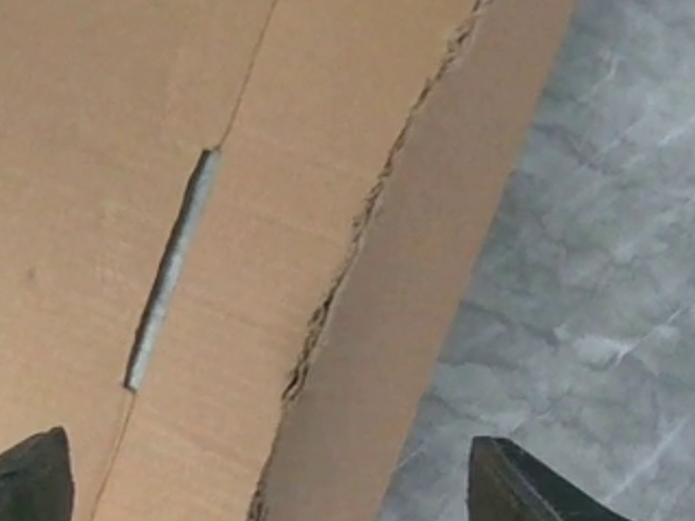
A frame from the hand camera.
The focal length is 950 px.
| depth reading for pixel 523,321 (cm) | 21.8 |
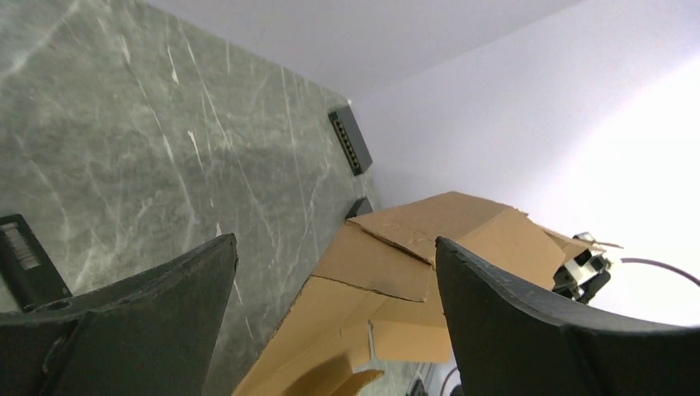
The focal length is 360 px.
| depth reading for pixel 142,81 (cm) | 37.8 |
